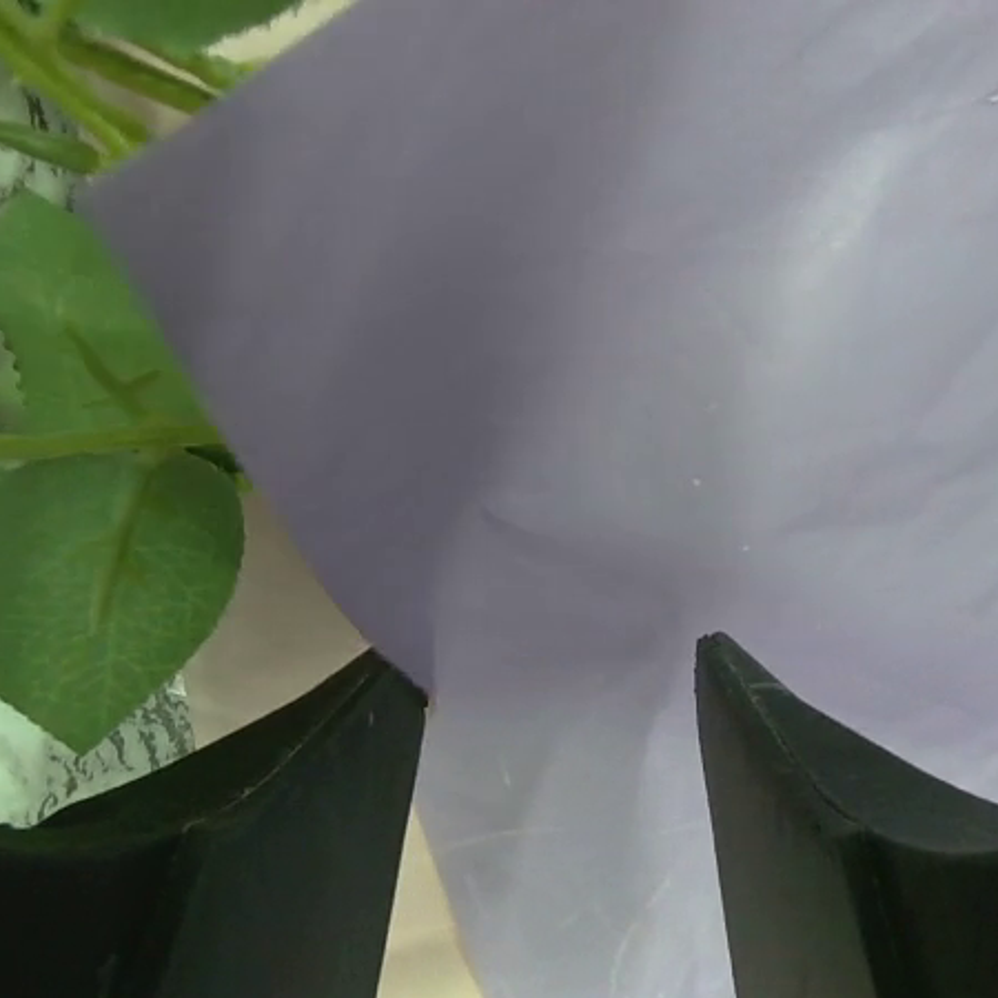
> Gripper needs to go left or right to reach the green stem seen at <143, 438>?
left
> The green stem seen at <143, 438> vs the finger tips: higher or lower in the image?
higher
